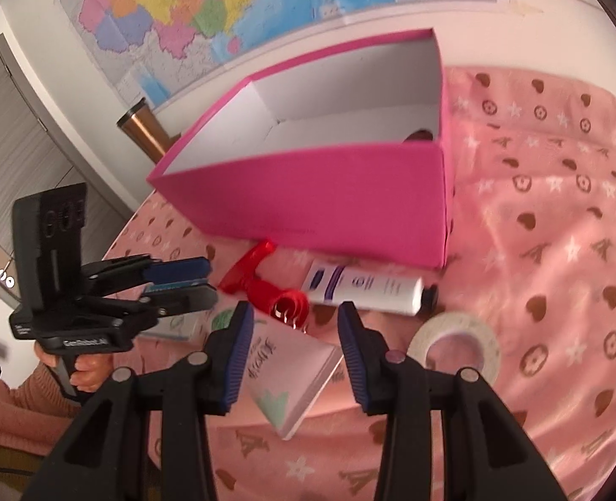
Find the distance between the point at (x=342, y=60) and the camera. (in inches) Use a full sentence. Along the camera's viewing axis, the point at (x=342, y=60) is 10.7 in out.
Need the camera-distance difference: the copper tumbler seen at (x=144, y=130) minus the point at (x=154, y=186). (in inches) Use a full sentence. Along the depth axis, the copper tumbler seen at (x=144, y=130) lies beyond the point at (x=154, y=186) by 7.1 in.
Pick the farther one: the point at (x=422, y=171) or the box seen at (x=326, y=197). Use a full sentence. Between the box seen at (x=326, y=197) and the point at (x=422, y=171), the one that lies farther from the camera is the box seen at (x=326, y=197).
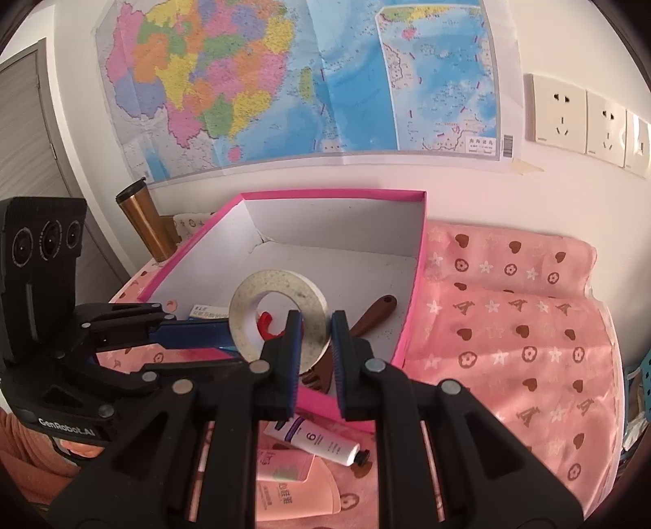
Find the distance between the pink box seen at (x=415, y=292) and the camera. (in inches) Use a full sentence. Along the camera's viewing axis, the pink box seen at (x=415, y=292) is 7.2 in out.
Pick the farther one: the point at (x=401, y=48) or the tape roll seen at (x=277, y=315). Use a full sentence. Between the tape roll seen at (x=277, y=315) and the point at (x=401, y=48), the one that lies farther from the camera is the tape roll seen at (x=277, y=315).
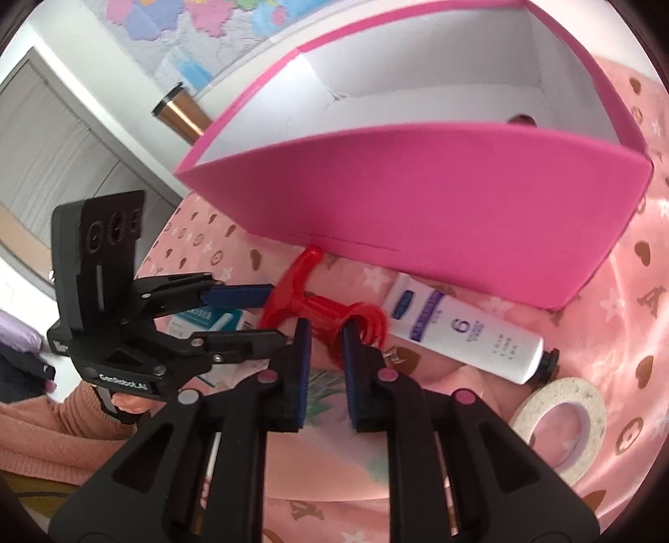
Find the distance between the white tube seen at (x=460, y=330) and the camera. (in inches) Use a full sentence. Along the camera's viewing axis, the white tube seen at (x=460, y=330) is 4.2 in out.
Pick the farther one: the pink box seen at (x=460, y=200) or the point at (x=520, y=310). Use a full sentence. Between the point at (x=520, y=310) and the pink box seen at (x=460, y=200), the one that lies farther from the camera is the point at (x=520, y=310).
